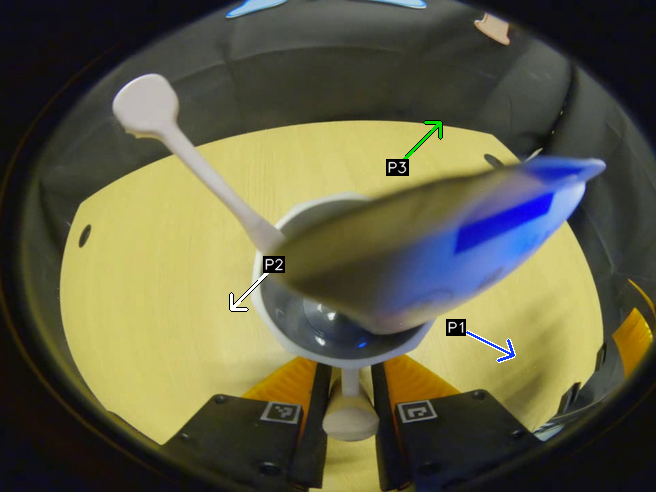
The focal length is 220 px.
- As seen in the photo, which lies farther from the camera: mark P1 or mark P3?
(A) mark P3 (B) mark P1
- (A)
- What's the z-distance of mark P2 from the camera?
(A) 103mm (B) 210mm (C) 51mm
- (B)
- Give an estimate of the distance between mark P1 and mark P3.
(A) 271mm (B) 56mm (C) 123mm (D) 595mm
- (D)
